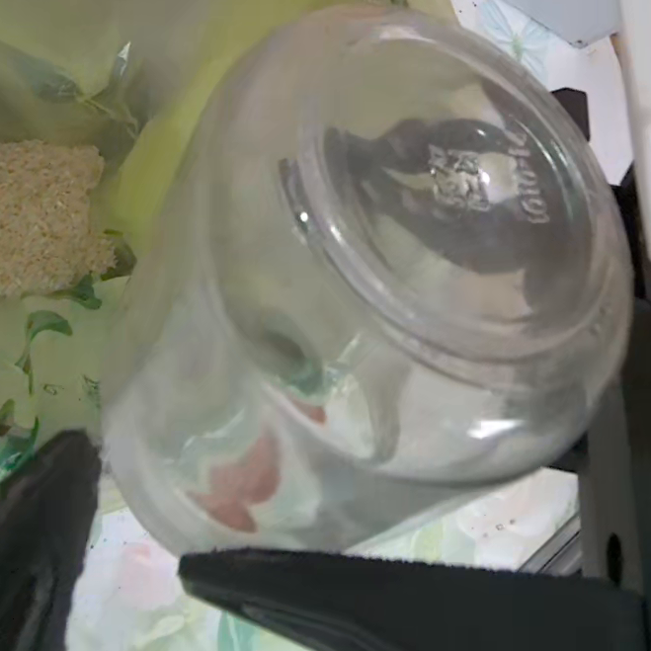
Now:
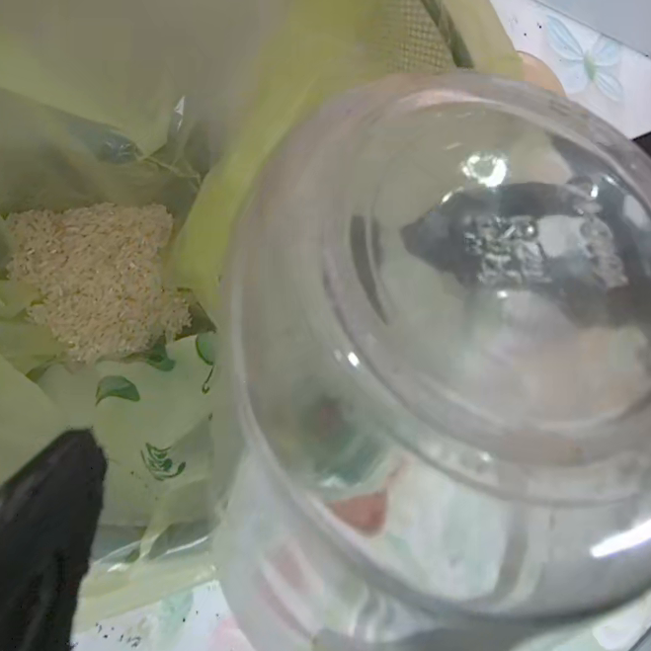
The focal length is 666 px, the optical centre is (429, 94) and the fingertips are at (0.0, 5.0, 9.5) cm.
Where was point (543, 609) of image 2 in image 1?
[451, 477]
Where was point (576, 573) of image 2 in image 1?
[479, 448]
